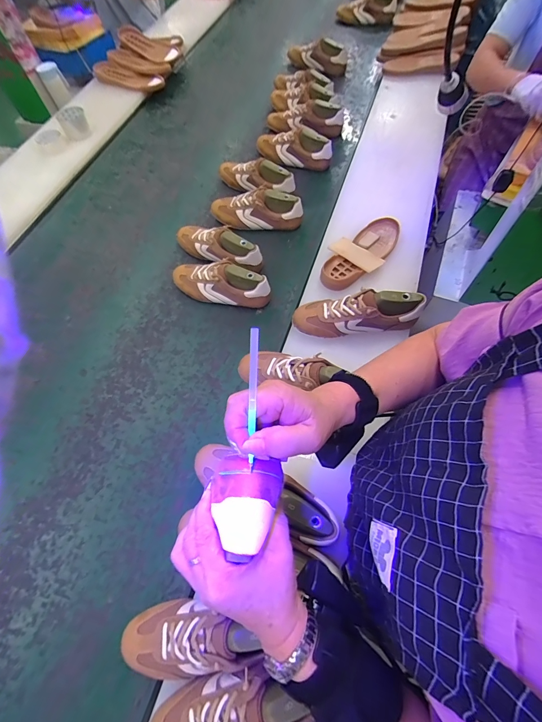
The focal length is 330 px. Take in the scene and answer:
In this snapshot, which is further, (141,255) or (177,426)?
(141,255)

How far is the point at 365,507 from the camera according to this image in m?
0.31

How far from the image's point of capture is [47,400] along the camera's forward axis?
755 mm

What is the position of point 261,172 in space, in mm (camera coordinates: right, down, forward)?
(-27, -554, 971)

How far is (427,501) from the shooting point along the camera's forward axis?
245mm

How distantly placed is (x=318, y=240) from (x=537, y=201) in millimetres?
477

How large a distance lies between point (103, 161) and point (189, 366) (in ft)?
3.11

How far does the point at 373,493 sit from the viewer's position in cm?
31.2

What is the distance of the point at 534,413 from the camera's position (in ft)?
0.69

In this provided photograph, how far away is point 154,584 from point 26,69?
1.90 metres

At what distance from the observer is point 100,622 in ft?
1.80

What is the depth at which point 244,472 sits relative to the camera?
0.28m

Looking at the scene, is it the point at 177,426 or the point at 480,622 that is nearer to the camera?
the point at 480,622

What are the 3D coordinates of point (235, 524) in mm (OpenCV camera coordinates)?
(-29, 133, 269)

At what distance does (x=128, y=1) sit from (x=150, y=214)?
161.2 centimetres

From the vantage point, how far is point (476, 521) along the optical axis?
20.8cm

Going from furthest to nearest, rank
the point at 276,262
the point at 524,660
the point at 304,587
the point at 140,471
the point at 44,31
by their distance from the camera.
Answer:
the point at 44,31 → the point at 276,262 → the point at 140,471 → the point at 304,587 → the point at 524,660

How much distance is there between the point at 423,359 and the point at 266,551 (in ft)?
0.87

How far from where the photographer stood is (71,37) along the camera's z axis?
1.44 metres

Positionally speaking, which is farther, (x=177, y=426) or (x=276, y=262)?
(x=276, y=262)

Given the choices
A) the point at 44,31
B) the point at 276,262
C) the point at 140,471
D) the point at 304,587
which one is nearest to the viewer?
the point at 304,587

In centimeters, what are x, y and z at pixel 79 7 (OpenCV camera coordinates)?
(-86.5, -160.1, 149.5)

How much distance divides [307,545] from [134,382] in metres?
0.51
